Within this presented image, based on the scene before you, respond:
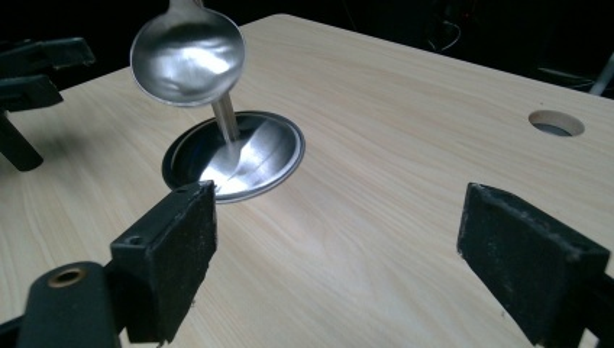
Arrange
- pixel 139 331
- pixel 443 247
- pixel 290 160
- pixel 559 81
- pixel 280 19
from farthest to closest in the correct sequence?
1. pixel 559 81
2. pixel 280 19
3. pixel 290 160
4. pixel 443 247
5. pixel 139 331

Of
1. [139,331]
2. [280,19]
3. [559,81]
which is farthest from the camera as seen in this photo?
[559,81]

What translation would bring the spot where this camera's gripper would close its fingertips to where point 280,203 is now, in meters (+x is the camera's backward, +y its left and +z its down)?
(-0.161, 0.031, 0.017)

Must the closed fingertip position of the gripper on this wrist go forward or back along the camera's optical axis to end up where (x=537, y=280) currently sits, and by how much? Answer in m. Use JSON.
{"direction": "back", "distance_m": 0.044}

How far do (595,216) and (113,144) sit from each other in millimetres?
460

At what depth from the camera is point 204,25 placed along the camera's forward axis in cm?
21.6

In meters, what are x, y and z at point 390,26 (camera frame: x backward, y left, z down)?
(-1.320, -0.357, -0.624)

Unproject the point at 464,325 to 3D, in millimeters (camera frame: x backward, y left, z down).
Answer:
(-191, -97, 92)

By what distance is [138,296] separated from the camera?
0.209ft

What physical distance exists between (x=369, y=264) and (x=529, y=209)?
159mm

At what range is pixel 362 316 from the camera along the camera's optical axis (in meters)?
0.199

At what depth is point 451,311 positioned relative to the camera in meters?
0.198

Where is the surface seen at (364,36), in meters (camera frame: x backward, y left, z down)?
(-0.519, -0.097, -0.229)

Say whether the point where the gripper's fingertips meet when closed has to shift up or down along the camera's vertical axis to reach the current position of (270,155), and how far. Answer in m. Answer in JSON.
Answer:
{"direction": "up", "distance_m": 0.027}

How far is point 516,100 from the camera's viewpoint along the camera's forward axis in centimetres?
35.5

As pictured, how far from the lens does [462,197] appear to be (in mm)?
262

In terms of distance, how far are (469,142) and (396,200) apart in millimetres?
112

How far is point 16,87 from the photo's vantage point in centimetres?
24.0

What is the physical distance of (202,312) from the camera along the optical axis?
20.9 centimetres

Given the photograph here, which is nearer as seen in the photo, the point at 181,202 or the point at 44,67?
the point at 181,202

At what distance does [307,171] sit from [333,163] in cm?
2.7

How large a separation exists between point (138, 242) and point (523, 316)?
0.287ft

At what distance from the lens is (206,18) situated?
0.704 ft

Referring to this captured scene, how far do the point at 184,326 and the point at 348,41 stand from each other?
0.467 m

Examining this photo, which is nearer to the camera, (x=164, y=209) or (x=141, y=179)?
(x=164, y=209)

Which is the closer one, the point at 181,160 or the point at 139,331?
the point at 139,331

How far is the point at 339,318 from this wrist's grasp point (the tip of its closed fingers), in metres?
0.121
